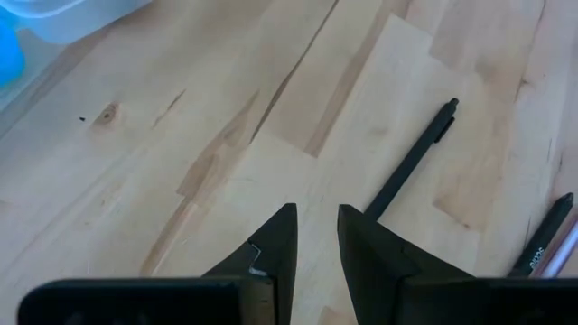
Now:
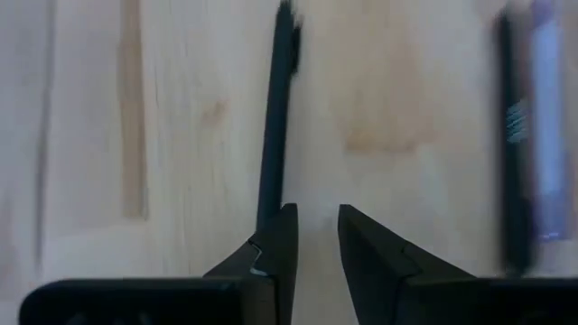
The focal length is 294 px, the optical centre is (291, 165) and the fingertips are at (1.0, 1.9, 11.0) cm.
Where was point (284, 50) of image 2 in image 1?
[436, 129]
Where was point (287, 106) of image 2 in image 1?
[421, 157]
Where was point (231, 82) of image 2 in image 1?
[398, 122]
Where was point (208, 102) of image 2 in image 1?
[379, 124]
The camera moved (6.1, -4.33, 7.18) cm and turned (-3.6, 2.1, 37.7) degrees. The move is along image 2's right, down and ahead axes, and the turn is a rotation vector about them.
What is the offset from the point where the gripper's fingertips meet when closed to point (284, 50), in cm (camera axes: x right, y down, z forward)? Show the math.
Same point in image 1: (436, 129)
Lens distortion: small
With the camera's turn undone = (436, 129) rotated by (3.6, -2.1, -37.7) degrees = (368, 34)
Shift in x = 368 - 284 = 84 px
Pixels from centre = 368 - 291 = 77 px
Depth = (focal length * move right - pixels from centre * move ahead) / shift = (294 * 6.1 - 77 * 7.18) / 84 = (1793.4 - 552.86) / 84 = 1240.54 / 84 = 14.8 cm
Right of the camera = (x - centre x) * depth / focal length = (284 - 291) * 14.8 / 294 = -0.4 cm
Down from the camera = (y - centre y) * depth / focal length = (50 - 165) * 14.8 / 294 = -5.8 cm
From the fingertips = (right, down, depth) - fingertips = (-0.4, -5.8, 14.8) - (1.0, 1.9, 11.0) = (-1.4, -7.7, 3.8) cm
Between the fingers? no
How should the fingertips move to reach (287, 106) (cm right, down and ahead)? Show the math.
Same point in image 1: (421, 157)
Lens distortion: small
With the camera's turn undone = (421, 157) rotated by (3.6, -2.1, -37.7) degrees = (373, 66)
Shift in x = 373 - 287 = 86 px
Pixels from centre = 373 - 291 = 82 px
Depth = (focal length * move right - pixels from centre * move ahead) / shift = (294 * 6.1 - 82 * 7.18) / 86 = (1793.4 - 588.76) / 86 = 1204.64 / 86 = 14.0 cm
Right of the camera = (x - centre x) * depth / focal length = (287 - 291) * 14.0 / 294 = -0.2 cm
Down from the camera = (y - centre y) * depth / focal length = (106 - 165) * 14.0 / 294 = -2.8 cm
From the fingertips = (right, down, depth) - fingertips = (-0.2, -2.8, 14.0) - (1.0, 1.9, 11.0) = (-1.2, -4.7, 3.0) cm
Between the fingers? no
